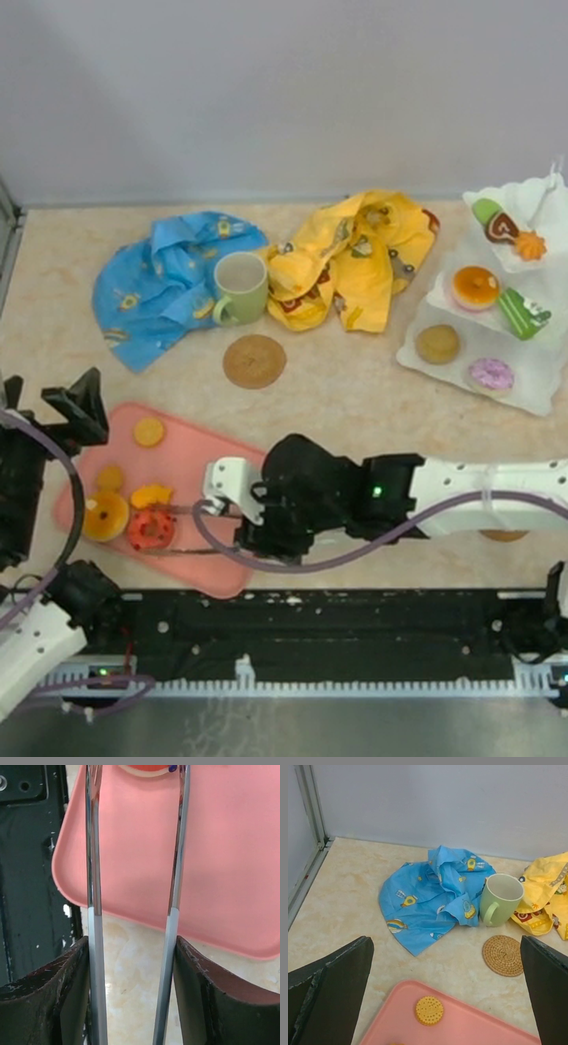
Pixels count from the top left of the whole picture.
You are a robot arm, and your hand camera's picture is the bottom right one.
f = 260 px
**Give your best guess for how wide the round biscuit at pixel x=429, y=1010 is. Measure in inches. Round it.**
2in

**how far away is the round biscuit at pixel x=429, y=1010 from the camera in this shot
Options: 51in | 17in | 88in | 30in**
17in

